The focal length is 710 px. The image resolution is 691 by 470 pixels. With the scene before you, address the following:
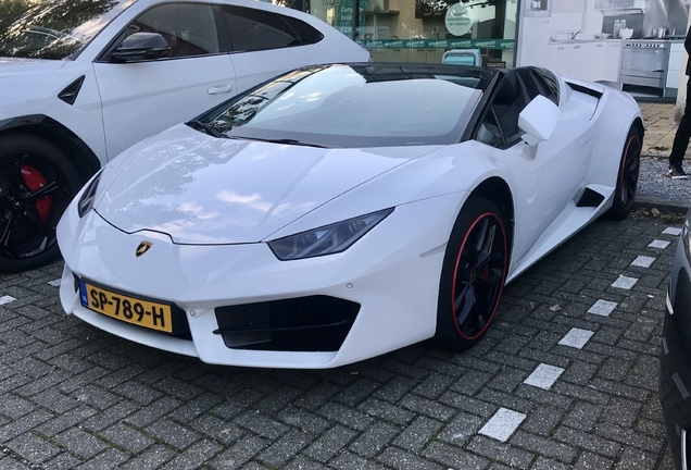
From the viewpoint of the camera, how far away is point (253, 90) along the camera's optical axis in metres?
4.16

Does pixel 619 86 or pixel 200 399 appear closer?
pixel 200 399

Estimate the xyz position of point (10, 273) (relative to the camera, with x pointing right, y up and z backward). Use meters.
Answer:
(-1.92, -0.22, -4.04)

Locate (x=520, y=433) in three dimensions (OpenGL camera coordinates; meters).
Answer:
(0.64, -0.72, -2.55)

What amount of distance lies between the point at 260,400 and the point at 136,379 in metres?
0.55

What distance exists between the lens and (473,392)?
9.32 ft

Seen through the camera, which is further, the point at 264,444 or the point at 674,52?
the point at 674,52

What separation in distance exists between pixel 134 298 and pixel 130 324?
0.16 meters

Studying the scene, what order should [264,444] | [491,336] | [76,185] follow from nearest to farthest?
1. [264,444]
2. [491,336]
3. [76,185]

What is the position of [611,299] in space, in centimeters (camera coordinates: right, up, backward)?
(143, -35, -379)

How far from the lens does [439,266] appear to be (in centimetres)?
281

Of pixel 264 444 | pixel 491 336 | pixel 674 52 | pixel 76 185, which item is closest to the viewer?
pixel 264 444

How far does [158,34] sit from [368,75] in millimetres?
1431

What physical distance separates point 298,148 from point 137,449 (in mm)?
1483

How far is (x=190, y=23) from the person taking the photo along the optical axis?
4.95m

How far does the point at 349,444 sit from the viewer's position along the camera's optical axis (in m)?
2.49

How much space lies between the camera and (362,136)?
3.36 meters

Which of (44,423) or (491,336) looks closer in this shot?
(44,423)

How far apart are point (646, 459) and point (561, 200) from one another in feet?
6.21

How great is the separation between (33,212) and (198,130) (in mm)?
1137

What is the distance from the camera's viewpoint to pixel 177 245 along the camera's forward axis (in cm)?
268

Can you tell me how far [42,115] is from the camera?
3977 millimetres

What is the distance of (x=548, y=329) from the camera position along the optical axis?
3.44 metres
